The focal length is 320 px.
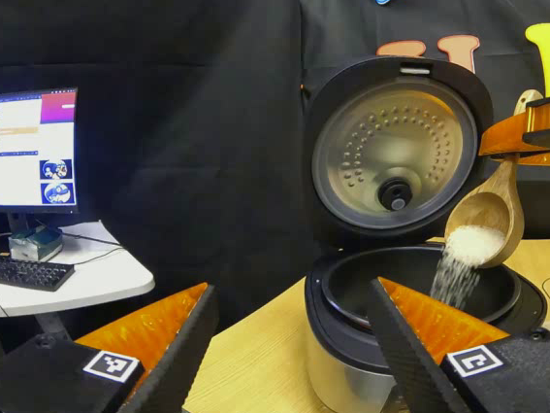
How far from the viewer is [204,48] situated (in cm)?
80.1

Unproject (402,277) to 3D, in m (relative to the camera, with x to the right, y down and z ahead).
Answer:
(0.154, 0.105, 0.354)

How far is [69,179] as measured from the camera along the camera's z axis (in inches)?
21.44

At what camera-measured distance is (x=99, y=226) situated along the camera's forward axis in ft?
2.75

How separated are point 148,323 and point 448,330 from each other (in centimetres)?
11.4

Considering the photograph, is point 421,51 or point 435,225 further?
point 421,51

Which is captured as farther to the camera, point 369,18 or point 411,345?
point 369,18

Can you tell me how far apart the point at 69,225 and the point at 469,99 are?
990 mm

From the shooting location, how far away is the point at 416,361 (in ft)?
0.27

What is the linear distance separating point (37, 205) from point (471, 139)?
772mm

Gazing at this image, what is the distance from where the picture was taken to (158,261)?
3.042ft

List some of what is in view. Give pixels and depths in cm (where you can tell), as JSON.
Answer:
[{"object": "rice cooker", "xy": [356, 349], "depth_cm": 21.9}, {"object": "monitor", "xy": [4, 147]}, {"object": "table", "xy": [259, 378], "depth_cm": 32.6}]

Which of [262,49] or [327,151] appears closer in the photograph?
[327,151]

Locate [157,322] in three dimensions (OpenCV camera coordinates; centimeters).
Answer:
(-4.7, 5.5, 11.2)

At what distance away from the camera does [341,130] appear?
30.0 cm

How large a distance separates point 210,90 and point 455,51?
0.73 meters

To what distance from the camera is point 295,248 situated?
110.3cm

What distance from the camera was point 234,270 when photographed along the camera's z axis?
40.48 inches
